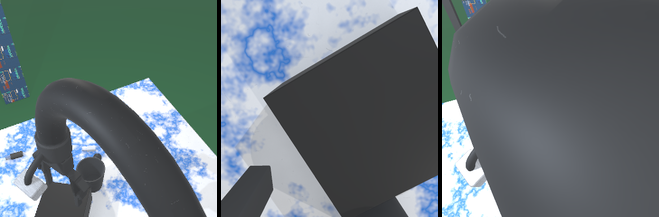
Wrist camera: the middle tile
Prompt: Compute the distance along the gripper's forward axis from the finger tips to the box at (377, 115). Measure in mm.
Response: Estimated 72 millimetres.

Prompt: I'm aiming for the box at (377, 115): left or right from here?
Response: For the box at (377, 115), it's right.

